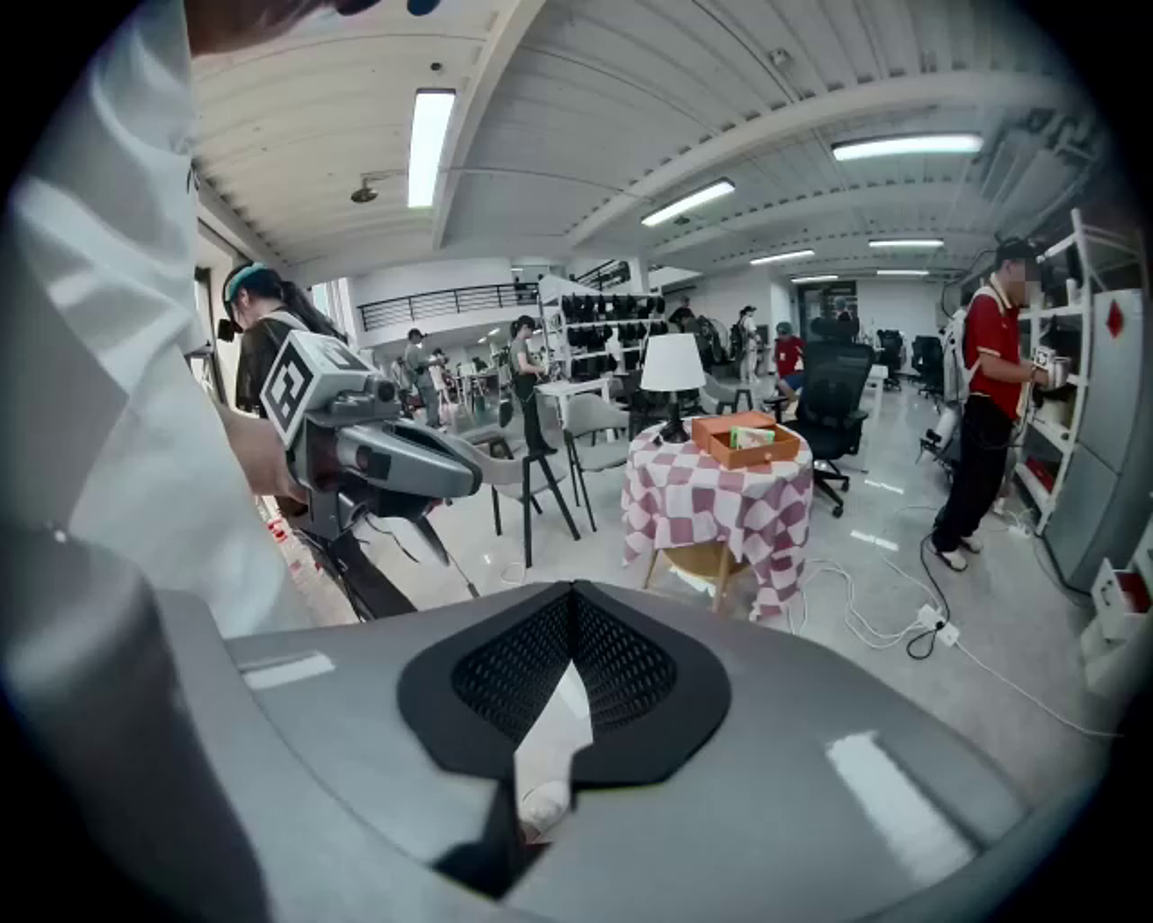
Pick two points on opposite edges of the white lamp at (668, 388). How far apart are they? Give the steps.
Physical size ~ 17.1 cm
Opposite edges: (644, 388), (698, 388)
Apparent size = 698 - 644 = 54 px
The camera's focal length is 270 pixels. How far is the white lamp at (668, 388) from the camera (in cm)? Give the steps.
Distance = focal length * physical size / apparent size = 270 * 17.1 / 54 = 85.5 cm
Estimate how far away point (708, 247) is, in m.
4.180
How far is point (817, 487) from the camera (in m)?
1.591
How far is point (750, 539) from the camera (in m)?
0.680
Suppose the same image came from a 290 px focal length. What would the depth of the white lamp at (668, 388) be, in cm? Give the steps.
Distance = focal length * physical size / apparent size = 290 * 17.1 / 54 = 91.8 cm
